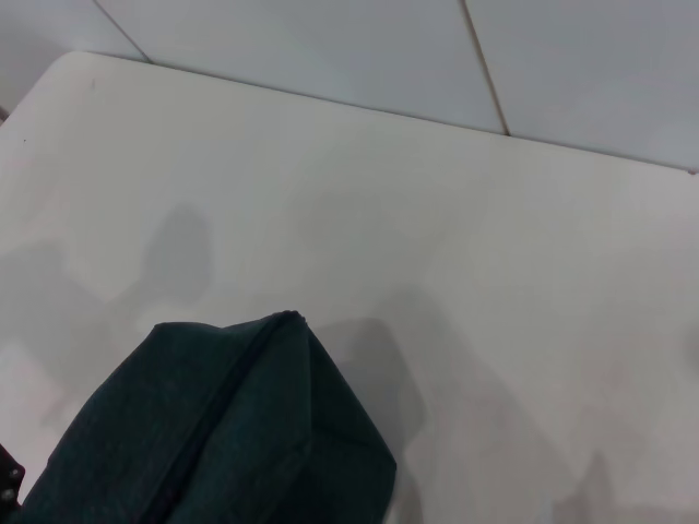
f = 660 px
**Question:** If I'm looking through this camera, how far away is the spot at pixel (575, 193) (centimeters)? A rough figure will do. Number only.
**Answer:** 38

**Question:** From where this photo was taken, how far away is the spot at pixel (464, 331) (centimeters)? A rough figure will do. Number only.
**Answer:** 37

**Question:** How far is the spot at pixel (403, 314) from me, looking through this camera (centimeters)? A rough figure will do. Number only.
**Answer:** 39

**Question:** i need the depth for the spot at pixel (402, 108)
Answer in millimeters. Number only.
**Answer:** 453

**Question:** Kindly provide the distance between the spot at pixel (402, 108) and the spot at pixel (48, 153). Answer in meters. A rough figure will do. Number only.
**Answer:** 0.37

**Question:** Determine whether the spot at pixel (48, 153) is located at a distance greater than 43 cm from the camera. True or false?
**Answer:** true

